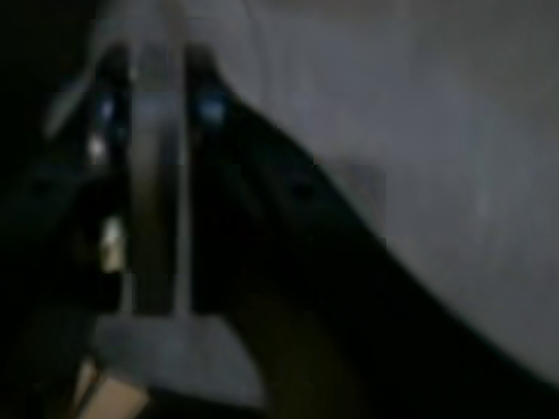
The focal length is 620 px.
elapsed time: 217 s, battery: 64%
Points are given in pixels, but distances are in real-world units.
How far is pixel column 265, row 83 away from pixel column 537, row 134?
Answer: 8.3 cm
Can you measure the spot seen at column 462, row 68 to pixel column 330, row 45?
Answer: 4.0 cm
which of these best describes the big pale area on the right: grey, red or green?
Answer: grey
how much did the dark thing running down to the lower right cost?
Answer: can't tell from a photo
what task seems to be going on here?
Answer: too dark and blurry to tell
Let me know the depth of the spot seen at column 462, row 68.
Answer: 19.9 cm
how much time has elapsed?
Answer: 217 s
